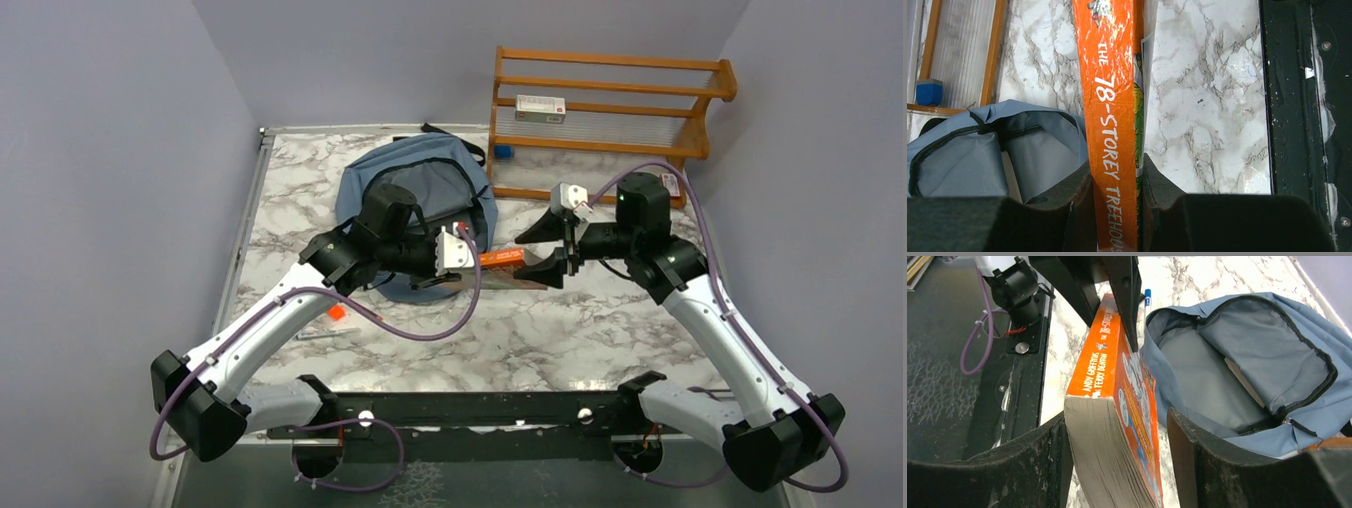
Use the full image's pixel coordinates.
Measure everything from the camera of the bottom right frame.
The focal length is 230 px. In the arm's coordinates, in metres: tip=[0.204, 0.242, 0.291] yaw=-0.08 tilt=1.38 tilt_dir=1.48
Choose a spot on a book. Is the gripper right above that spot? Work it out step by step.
Book: pixel (1117, 413)
Going straight down, the gripper lands at: (1122, 412)
Gap right in the image ≈ -0.003 m
Gap up in the image ≈ -0.017 m
Image right, in the arm's axes = (cos(yaw), sin(yaw)) = (cos(-0.08), sin(-0.08)) = (0.997, -0.080)
Image up, in the arm's axes = (-sin(yaw), cos(yaw)) = (0.080, 0.997)
Move = gap right · image right + gap up · image up = -0.003 · (0.997, -0.080) + (-0.017) · (0.080, 0.997) = (-0.004, -0.017) m
Target = tip + move = (0.204, 0.242) + (-0.004, -0.017) = (0.200, 0.225) m
Distance to move = √((-0.004)² + (-0.017)²) = 0.017 m
Lined up (within 0.02 m)? 0.017 < 0.02, so yes
